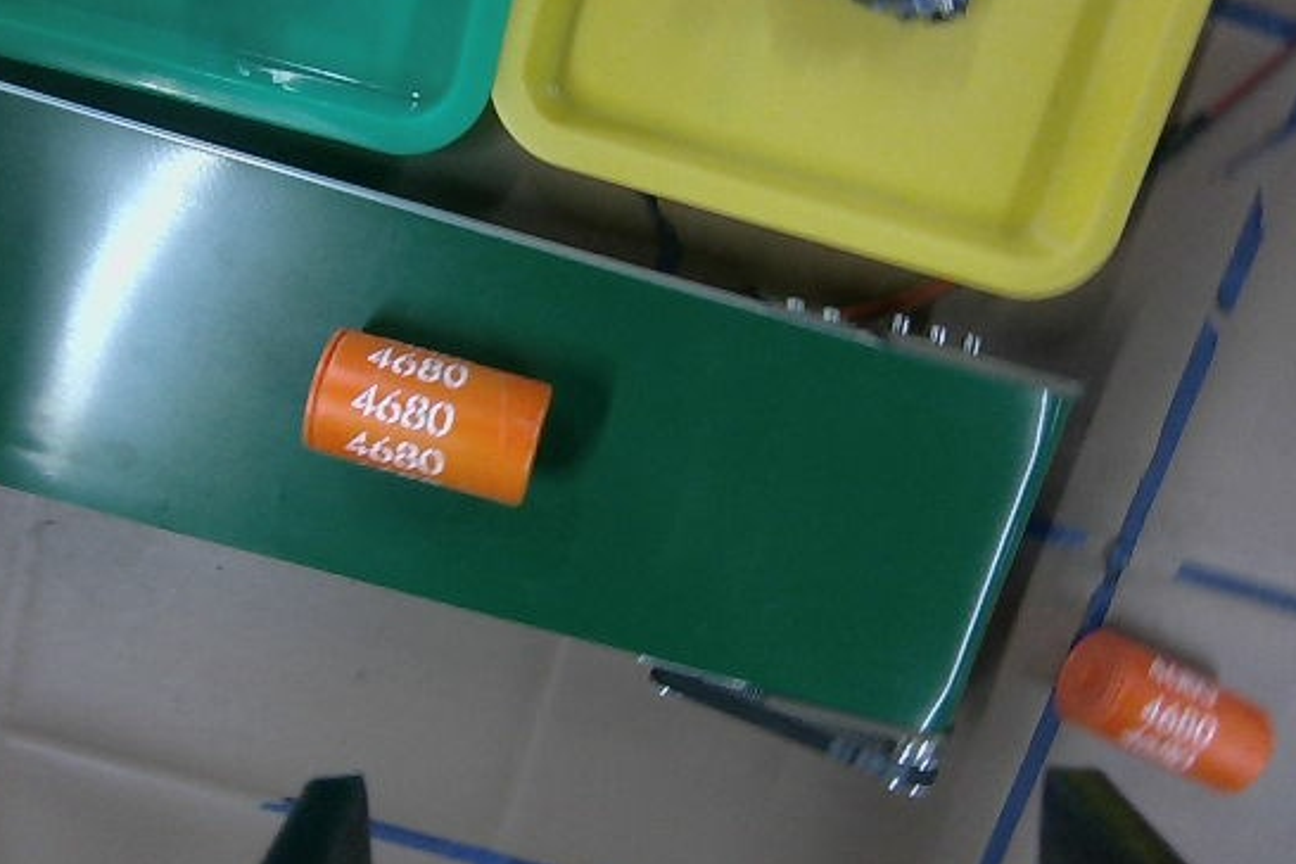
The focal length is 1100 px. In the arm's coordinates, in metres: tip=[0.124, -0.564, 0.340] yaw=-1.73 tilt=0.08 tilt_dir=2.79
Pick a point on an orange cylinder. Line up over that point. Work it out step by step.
Orange cylinder: pixel (399, 409)
Spot straight below the gripper: (660, 432)
Error right in the picture ≈ -0.093 m
Error up in the picture ≈ 0.016 m
Picture right, in the arm's axes = (cos(yaw), sin(yaw)) = (cos(-1.73), sin(-1.73)) = (-0.159, -0.987)
Picture up, in the arm's axes = (-sin(yaw), cos(yaw)) = (0.987, -0.159)
Move = error right · picture right + error up · picture up = -0.093 · (-0.159, -0.987) + 0.016 · (0.987, -0.159) = (0.031, 0.089) m
New position = tip + move = (0.124, -0.564) + (0.031, 0.089) = (0.155, -0.475) m
Distance to move = √(0.031² + 0.089²) = 0.094 m
Already lined up (within 0.02 m)? 0.094 ≥ 0.02, so no
